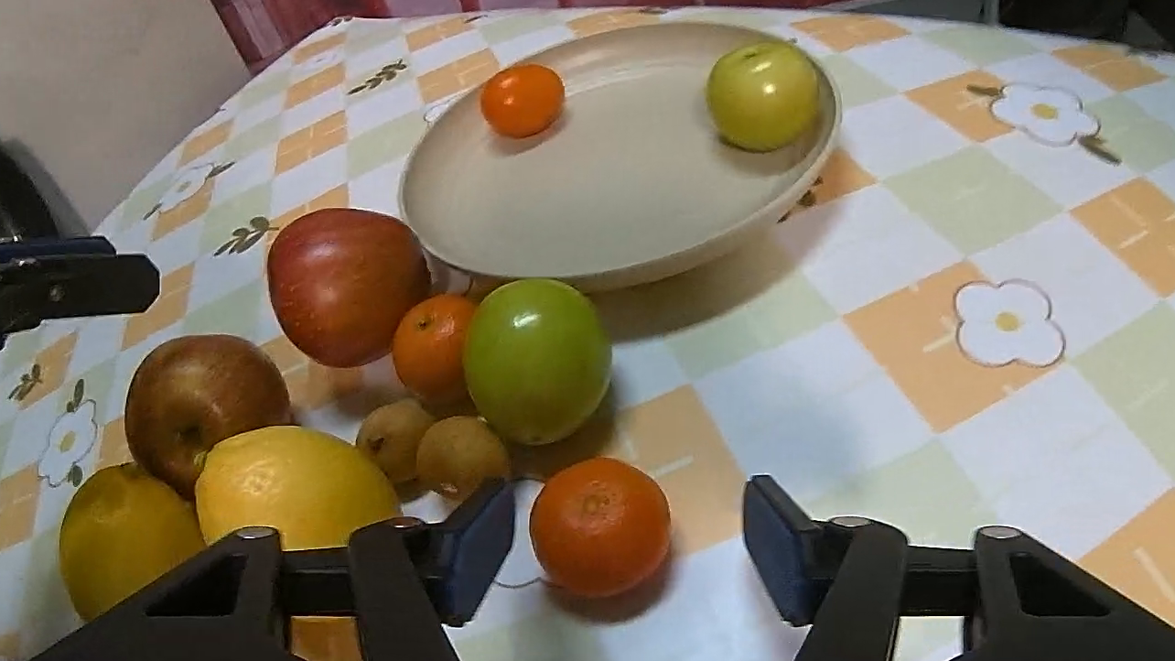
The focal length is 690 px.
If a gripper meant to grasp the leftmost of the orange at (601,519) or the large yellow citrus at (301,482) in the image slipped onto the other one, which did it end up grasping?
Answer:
the orange
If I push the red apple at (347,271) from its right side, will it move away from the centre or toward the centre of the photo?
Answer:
away from the centre
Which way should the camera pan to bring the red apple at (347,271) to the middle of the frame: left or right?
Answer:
left
